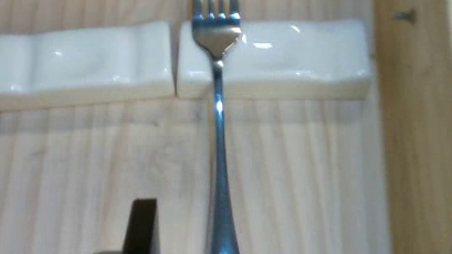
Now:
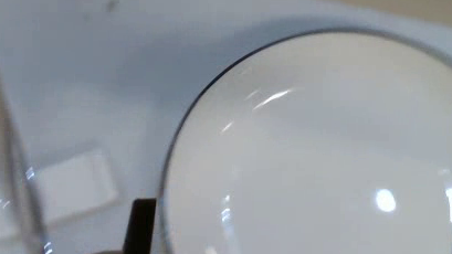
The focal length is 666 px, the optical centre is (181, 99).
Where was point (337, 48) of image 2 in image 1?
out of view
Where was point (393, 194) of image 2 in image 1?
out of view
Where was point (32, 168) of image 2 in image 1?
out of view
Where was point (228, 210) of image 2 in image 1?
out of view
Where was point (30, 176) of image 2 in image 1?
out of view
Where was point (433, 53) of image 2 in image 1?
out of view
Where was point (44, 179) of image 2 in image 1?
out of view
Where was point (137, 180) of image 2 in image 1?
out of view
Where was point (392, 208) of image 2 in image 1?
out of view
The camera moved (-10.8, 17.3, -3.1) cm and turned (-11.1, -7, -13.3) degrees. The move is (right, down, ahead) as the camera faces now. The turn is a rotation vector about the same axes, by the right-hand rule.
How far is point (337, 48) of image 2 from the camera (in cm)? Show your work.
Match in image 1: out of view, so can't triangulate
Depth by eye: about 35.8 cm
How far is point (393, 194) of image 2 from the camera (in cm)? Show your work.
Match in image 1: out of view, so can't triangulate
Depth by eye: about 35.5 cm
